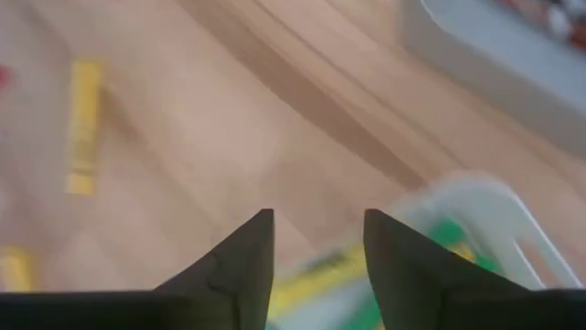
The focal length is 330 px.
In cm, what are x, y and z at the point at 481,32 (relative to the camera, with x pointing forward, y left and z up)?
(25.6, -14.5, 10.2)

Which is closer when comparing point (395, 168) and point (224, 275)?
point (224, 275)

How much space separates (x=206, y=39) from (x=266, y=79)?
0.251 ft

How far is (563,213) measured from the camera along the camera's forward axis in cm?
22.3

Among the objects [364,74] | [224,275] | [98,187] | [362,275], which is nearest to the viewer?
[224,275]

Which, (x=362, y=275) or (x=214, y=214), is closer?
(x=362, y=275)

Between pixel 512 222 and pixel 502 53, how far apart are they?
0.125 metres

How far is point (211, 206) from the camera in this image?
0.911 feet

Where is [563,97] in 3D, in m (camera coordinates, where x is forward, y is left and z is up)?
(0.234, -0.191, 0.048)

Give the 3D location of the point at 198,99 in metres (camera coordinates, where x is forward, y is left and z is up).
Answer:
(0.301, 0.085, 0.060)

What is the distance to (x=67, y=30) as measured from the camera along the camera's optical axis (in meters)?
0.350

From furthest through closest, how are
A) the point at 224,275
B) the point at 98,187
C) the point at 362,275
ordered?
1. the point at 98,187
2. the point at 362,275
3. the point at 224,275

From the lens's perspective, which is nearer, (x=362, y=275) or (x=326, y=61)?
(x=362, y=275)

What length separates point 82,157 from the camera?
0.314 m

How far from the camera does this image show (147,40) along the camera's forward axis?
1.069ft

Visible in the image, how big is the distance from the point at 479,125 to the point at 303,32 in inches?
6.40

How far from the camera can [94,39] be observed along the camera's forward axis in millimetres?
340

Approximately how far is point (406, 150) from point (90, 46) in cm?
32.6

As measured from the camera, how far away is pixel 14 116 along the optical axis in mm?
342

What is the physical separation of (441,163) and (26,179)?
0.381m

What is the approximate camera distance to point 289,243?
0.846 feet

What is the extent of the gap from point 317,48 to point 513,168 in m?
0.177

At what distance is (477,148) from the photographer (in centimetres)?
24.3
